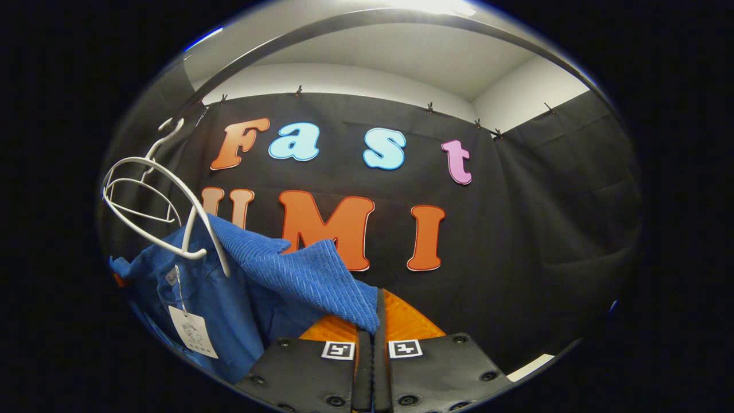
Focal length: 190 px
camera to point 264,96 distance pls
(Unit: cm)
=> 77.3 centimetres
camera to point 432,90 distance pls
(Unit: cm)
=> 176.3 centimetres
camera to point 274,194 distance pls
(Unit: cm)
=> 63.3 centimetres
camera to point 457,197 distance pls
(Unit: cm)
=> 76.4 centimetres
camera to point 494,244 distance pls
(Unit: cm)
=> 74.0 centimetres
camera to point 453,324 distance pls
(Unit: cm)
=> 61.1 centimetres
